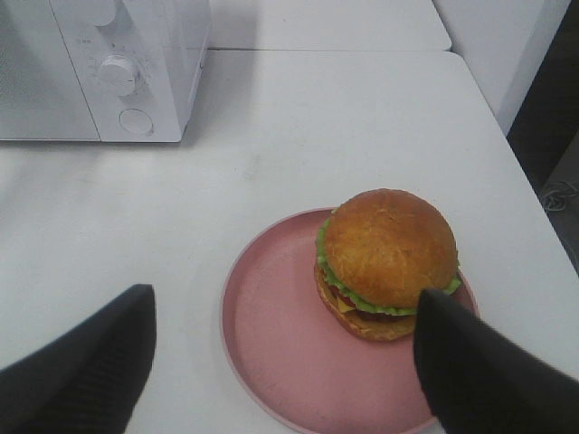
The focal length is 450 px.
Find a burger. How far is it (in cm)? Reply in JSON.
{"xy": [384, 244], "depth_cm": 32.2}
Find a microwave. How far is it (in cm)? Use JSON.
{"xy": [95, 70], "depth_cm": 45.5}
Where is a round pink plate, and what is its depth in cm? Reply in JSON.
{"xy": [324, 380], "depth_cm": 34.5}
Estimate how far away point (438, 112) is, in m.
0.581
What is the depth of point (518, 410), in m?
0.077
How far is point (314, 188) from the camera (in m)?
0.491
